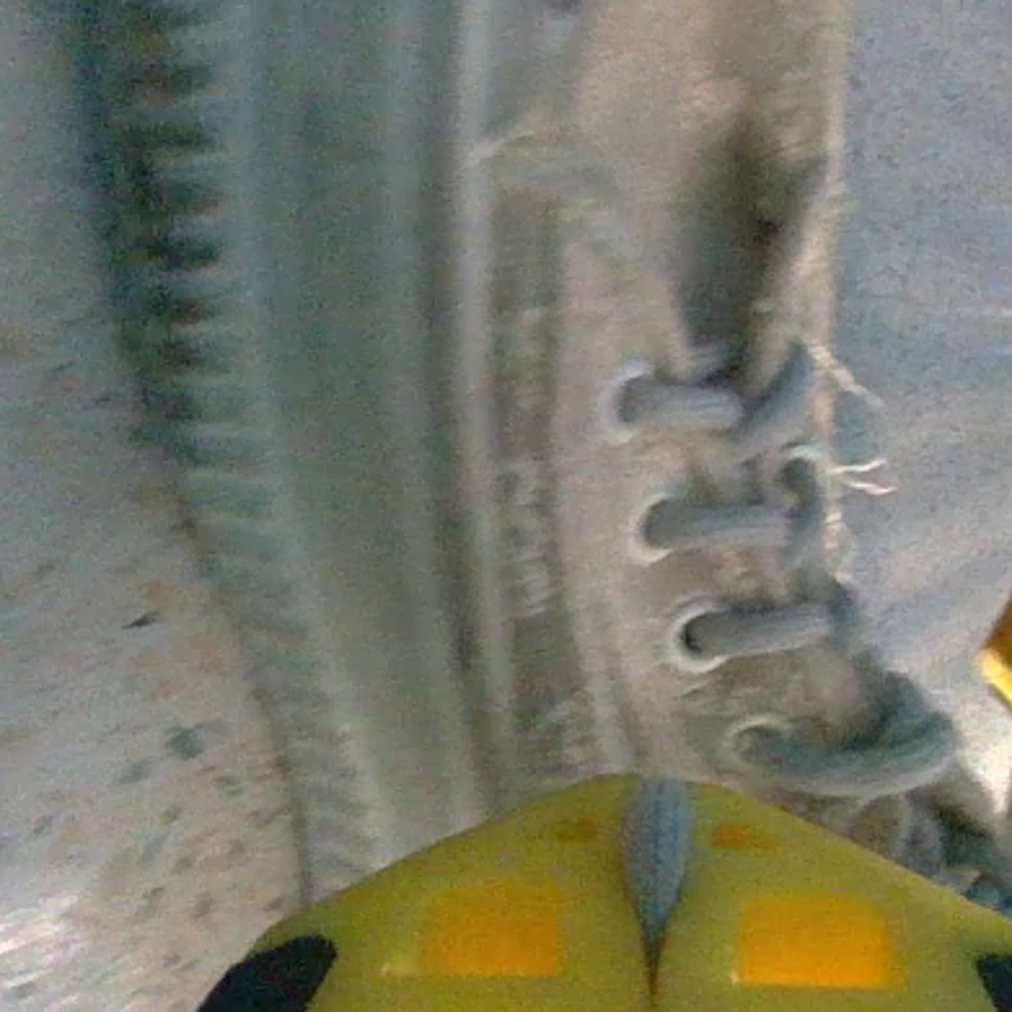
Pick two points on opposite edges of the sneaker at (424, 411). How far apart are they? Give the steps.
Real size ≈ 8.3 cm
Edges: (184, 462), (827, 328)
Size in pixels = √((827 - 184)² + (462 - 328)²) = 657 px
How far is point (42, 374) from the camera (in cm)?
9.9
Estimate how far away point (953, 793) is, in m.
0.127
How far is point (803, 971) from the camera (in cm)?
7.1
